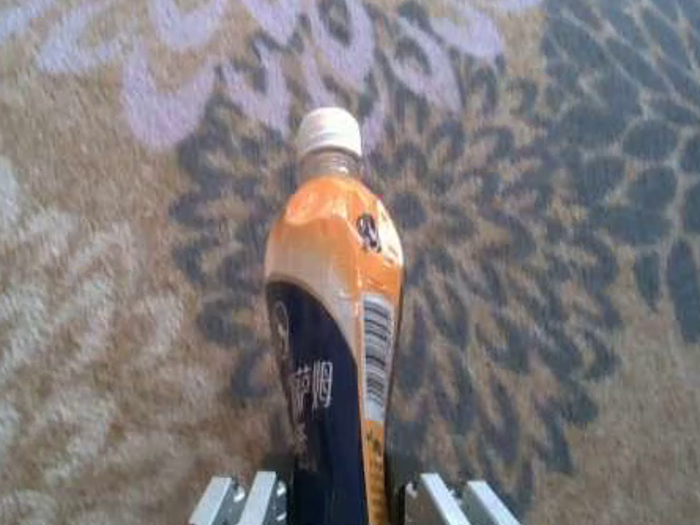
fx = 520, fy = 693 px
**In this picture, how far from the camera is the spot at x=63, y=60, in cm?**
about 30.5 centimeters

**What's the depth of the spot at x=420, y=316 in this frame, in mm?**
about 296 millimeters

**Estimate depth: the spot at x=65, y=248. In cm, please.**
about 26.1 centimeters

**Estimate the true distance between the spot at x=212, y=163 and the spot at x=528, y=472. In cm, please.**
about 22.0 centimeters

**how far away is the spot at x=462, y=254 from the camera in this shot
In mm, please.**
about 319 millimeters

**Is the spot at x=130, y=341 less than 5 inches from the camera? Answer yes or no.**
no

